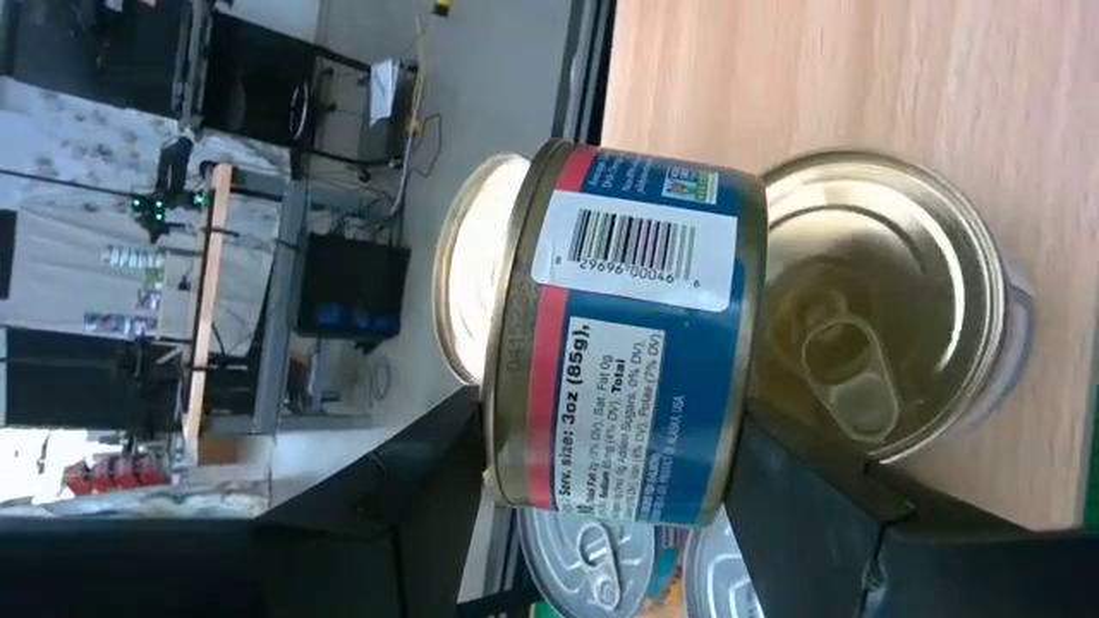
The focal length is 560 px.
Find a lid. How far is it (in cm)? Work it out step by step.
Location: (471, 265)
Edges: (448, 363), (495, 157)
Size in the image = sqrt((495 - 448)**2 + (363 - 157)**2) = 211 px
True size ~ 8.2 cm
Distance = focal length * true size / size in the image = 560 * 8.2 / 211 = 21.8 cm
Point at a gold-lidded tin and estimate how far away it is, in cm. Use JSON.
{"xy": [631, 239], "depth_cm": 9.1}
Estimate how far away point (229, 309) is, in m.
2.622
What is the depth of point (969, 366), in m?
0.119
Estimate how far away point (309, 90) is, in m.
2.911
